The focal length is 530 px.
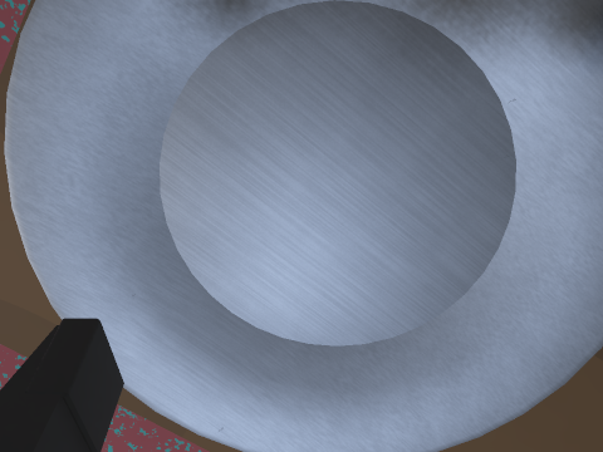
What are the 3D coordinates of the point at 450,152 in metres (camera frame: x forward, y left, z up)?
(0.205, -0.058, 0.029)

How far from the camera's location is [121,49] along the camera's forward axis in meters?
0.192

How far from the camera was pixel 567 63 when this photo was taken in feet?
0.604

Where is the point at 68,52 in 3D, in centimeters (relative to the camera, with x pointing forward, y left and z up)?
(18.9, 8.3, 6.2)

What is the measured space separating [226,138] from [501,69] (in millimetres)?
107

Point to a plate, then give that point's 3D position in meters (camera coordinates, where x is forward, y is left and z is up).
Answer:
(344,202), at (0.214, -0.018, 0.009)

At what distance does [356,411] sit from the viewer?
237mm

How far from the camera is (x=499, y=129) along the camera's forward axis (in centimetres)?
20.1

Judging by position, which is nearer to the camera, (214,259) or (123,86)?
(123,86)

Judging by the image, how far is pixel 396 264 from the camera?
0.222 m

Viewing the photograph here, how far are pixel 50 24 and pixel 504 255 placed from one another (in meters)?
0.192

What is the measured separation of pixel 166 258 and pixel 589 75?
0.178m

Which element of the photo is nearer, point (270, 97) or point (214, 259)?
point (270, 97)

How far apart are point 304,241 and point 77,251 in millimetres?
92

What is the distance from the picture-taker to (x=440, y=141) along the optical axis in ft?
0.668

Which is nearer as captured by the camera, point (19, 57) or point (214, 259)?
point (19, 57)

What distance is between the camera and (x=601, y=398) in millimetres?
243

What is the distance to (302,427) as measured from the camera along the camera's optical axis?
0.784 feet
